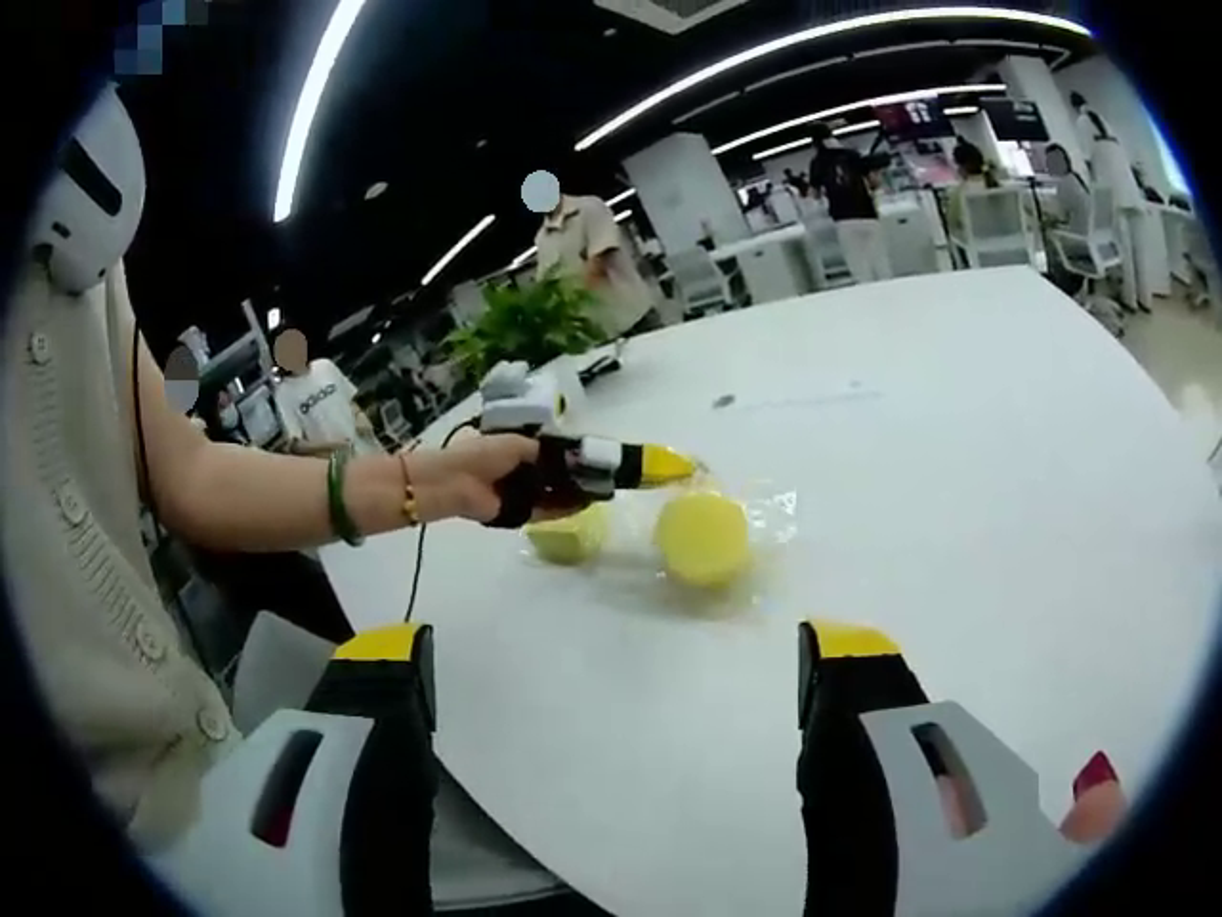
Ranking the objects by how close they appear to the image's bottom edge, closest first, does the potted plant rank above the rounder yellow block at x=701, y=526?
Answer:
No
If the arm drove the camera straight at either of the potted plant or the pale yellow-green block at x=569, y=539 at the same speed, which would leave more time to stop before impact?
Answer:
The potted plant
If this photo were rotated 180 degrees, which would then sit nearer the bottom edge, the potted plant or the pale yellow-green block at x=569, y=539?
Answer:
The potted plant
